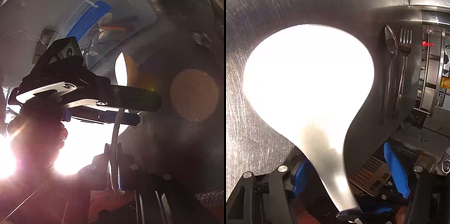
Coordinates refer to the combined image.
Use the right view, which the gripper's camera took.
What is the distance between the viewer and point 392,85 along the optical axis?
22.2cm

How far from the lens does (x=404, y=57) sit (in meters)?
0.20

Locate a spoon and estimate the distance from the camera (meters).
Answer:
(390, 61), 0.193 meters

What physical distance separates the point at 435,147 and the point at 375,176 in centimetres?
172.5

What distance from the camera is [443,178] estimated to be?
2.19 inches

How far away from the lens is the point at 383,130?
25.5 cm

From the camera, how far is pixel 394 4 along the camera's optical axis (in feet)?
0.51

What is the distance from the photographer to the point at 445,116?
205.2cm

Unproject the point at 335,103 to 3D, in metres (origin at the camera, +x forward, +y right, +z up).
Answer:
(0.096, -0.002, 0.006)

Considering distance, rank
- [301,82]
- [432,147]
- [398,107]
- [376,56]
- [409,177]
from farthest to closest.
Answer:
1. [432,147]
2. [398,107]
3. [376,56]
4. [301,82]
5. [409,177]

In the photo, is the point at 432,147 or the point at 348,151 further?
the point at 432,147

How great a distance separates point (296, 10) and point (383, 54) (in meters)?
0.14

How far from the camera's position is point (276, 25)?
71 millimetres

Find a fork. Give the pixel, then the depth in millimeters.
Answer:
[404,61], 212 millimeters

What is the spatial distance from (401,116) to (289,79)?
301 mm

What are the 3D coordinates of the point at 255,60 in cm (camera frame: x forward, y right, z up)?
(7.0, -5.8, 3.5)

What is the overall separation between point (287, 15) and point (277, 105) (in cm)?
7.1

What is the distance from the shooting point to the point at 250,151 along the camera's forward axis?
8.7 cm

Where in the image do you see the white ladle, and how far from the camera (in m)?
(308, 86), 0.089 m

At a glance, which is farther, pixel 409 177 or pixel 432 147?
pixel 432 147
